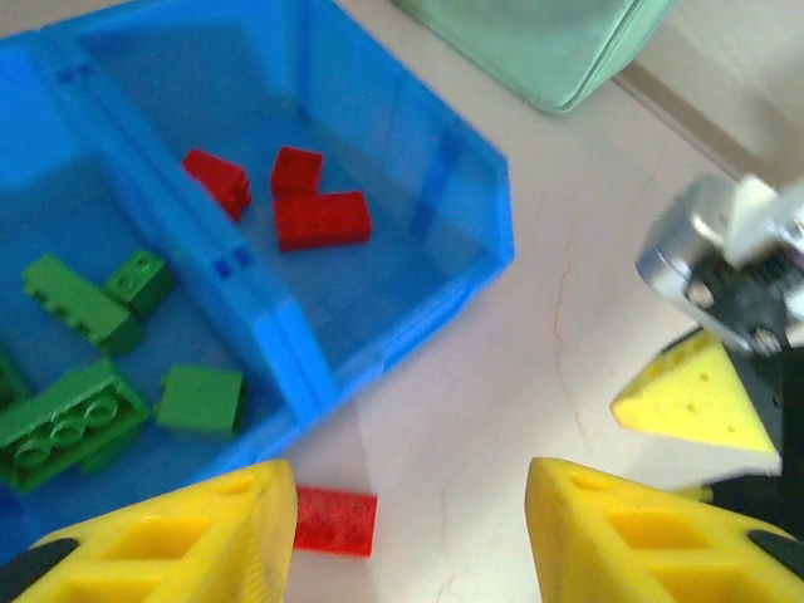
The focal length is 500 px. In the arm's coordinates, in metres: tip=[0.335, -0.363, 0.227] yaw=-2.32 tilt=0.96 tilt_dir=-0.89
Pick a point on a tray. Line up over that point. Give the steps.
Tray: pixel (495, 239)
Spot straight below the gripper: (342, 538)
Offset right in the image ≈ 0.079 m
Offset up in the image ≈ 0.158 m
Image right, in the arm's axes = (cos(yaw), sin(yaw)) = (cos(-2.32), sin(-2.32)) = (-0.681, -0.732)
Image up, in the arm's axes = (-sin(yaw), cos(yaw)) = (0.732, -0.681)
Move = offset right × image right + offset up × image up = 0.079 × (-0.681, -0.732) + 0.158 × (0.732, -0.681) = (0.062, -0.165) m
Target = tip + move = (0.335, -0.363) + (0.062, -0.165) = (0.397, -0.528) m
Distance to move = √(0.062² + (-0.165)²) = 0.176 m
Lined up before the move (within 0.02 m)? 0.176 ≥ 0.02, so no
